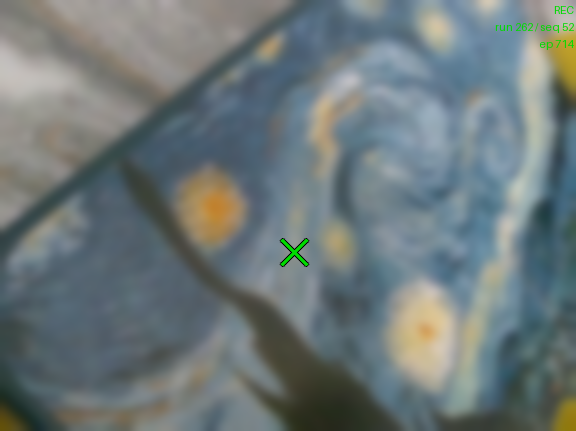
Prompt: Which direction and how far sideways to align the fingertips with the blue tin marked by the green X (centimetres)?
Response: 0.3 cm right

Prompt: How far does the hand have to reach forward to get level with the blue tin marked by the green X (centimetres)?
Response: 1.6 cm

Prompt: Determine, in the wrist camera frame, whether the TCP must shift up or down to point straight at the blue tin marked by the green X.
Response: Up

